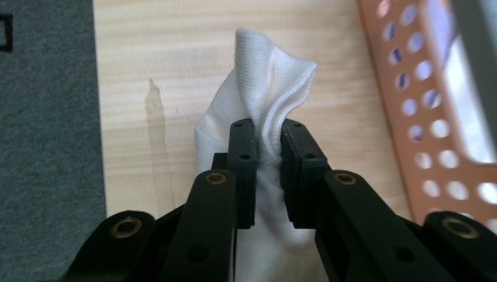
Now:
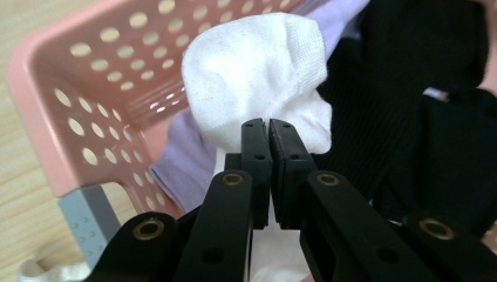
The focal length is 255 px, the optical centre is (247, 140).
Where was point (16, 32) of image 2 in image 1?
out of view
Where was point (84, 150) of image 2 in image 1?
out of view
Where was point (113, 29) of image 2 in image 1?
out of view
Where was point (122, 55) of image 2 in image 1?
out of view
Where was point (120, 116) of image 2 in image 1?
out of view
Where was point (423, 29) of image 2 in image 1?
out of view
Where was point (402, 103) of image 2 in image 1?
out of view
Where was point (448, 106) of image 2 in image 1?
out of view
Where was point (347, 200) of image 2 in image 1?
on the gripper
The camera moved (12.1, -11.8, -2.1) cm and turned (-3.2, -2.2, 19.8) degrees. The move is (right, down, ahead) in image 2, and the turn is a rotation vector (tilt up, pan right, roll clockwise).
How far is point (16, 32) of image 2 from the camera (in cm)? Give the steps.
Same point in image 1: out of view, so can't triangulate
Depth: about 18.9 cm
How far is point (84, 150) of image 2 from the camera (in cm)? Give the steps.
Same point in image 1: out of view, so can't triangulate
Depth: about 11.2 cm
